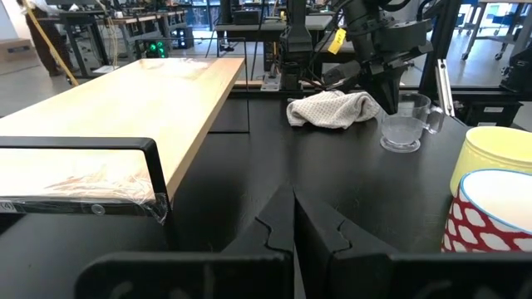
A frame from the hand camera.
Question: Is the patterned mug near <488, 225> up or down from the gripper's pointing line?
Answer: down

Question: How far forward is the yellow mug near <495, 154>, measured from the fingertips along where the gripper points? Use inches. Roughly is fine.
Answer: 7

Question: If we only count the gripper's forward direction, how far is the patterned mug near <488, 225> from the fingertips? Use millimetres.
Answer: 63

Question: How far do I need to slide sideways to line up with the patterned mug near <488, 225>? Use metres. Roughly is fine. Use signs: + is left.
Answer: -0.15

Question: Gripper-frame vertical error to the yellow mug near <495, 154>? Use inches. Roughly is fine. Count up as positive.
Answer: -2

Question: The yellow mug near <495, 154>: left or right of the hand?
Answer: right

